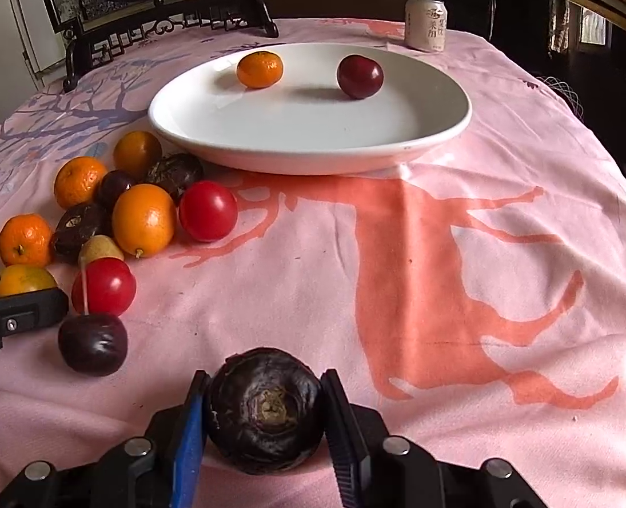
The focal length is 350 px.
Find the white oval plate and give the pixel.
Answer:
[445, 129]

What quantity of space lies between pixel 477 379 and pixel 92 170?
24.3cm

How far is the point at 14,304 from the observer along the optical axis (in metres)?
0.112

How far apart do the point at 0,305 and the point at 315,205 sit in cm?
17.1

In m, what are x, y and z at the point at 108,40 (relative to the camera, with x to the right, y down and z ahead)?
(-0.358, -0.415, 0.487)

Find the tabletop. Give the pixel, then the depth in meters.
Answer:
(530, 238), 0.179 meters

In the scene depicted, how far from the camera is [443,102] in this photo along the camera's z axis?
0.258m

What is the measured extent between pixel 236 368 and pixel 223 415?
0.016 metres

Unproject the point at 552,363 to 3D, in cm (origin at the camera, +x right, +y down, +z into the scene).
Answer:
(10.2, 4.1, 11.7)

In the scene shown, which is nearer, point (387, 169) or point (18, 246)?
point (18, 246)

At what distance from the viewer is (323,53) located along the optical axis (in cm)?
34.1

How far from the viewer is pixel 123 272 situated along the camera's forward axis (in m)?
0.144

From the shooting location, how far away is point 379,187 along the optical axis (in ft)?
0.687

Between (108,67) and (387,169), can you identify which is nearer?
(387,169)

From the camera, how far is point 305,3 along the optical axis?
103.0 centimetres

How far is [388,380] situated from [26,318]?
0.160 m

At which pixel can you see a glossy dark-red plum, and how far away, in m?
[359, 76], 0.268 m

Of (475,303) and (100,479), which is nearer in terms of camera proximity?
(100,479)

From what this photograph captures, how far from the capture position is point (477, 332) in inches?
5.56

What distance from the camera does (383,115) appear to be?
269mm

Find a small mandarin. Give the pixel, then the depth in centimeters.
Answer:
[259, 69], 29.4 centimeters
